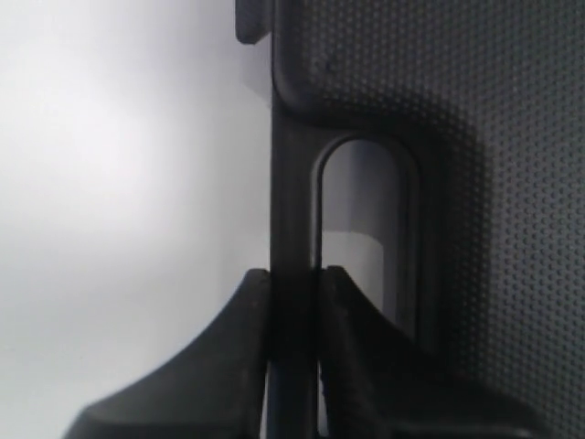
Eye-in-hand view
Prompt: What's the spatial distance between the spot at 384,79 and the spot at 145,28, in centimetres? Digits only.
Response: 11.1

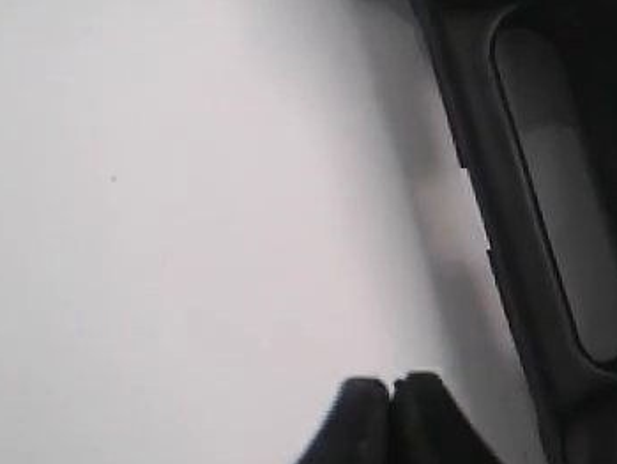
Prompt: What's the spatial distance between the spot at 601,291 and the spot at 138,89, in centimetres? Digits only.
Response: 15.2

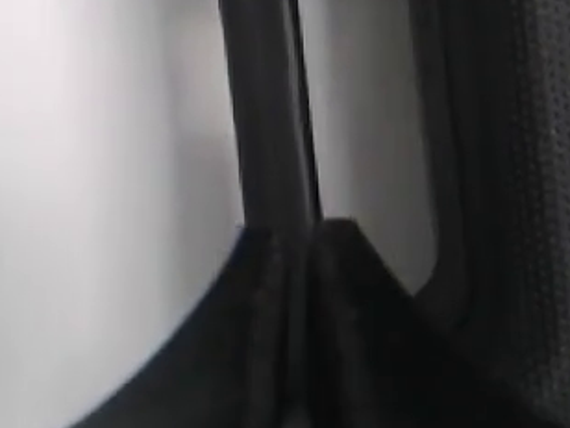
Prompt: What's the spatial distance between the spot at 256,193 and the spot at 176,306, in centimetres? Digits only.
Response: 5.4

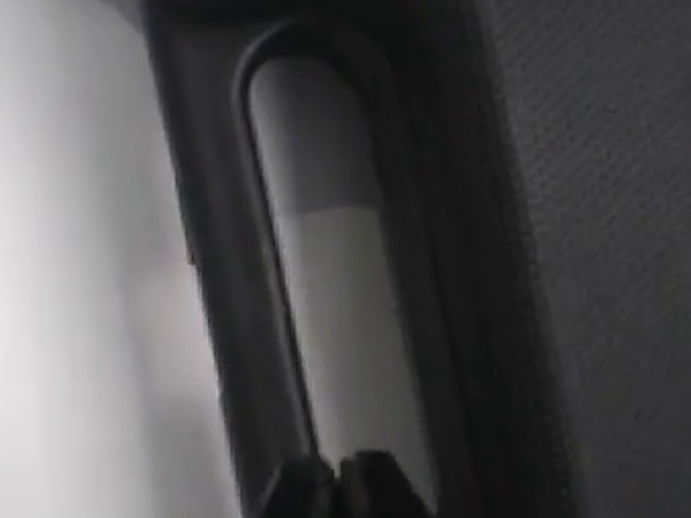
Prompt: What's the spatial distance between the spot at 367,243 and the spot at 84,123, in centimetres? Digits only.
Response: 6.2

